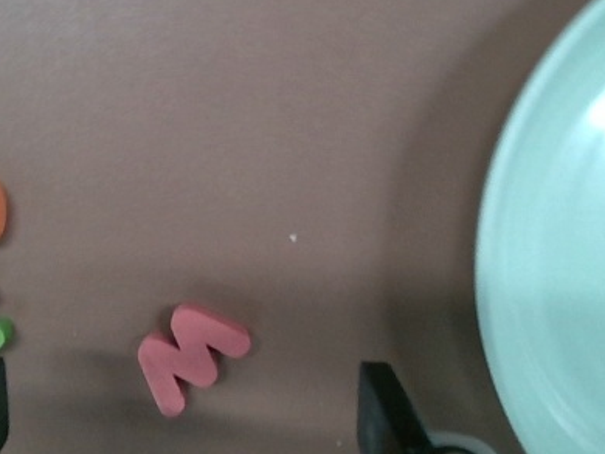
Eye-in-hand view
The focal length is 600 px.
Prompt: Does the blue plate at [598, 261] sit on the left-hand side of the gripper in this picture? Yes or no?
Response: No.

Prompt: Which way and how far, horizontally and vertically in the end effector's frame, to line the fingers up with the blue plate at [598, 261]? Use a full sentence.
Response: The alignment correction needed for the blue plate at [598, 261] in the gripper's own frame is 12.7 centimetres to the right and 2.5 centimetres up.

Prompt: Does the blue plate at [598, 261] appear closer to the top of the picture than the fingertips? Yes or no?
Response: Yes.

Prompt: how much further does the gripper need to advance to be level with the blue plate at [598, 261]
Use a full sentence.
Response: Only counting the approach direction, the blue plate at [598, 261] is forward of the fingertip plane by 2.5 centimetres.

